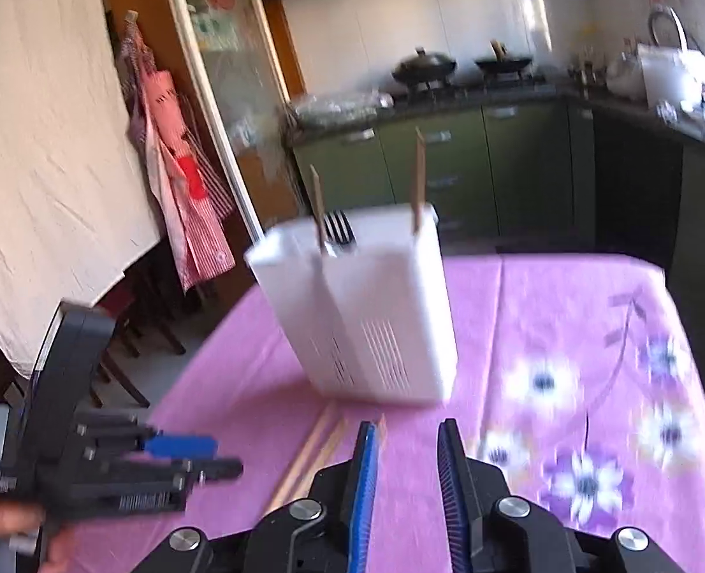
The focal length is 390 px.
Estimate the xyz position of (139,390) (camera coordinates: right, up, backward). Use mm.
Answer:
(-1157, -506, -1827)

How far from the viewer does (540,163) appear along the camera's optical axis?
1622mm

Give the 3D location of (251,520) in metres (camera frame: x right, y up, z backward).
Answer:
(-0.090, -0.187, -0.275)

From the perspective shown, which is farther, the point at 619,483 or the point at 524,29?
the point at 524,29

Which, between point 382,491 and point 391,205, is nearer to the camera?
point 382,491

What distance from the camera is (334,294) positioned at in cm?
28.5

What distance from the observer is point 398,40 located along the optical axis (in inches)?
73.56

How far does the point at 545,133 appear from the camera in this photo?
1.538 m

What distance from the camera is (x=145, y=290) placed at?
1.895 metres

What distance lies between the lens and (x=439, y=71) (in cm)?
164.5

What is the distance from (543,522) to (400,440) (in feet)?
0.829

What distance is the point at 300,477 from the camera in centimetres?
30.1

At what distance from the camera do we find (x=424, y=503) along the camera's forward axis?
0.249 meters

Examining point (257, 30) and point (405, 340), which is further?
point (257, 30)

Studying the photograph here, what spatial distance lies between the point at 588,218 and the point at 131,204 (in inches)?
72.45

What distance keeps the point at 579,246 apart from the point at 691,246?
0.945 metres

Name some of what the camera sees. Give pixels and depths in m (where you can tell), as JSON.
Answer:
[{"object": "black fork", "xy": [337, 227], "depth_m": 0.322}, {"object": "white sheet", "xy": [17, 156]}]

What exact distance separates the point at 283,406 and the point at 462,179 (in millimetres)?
1598
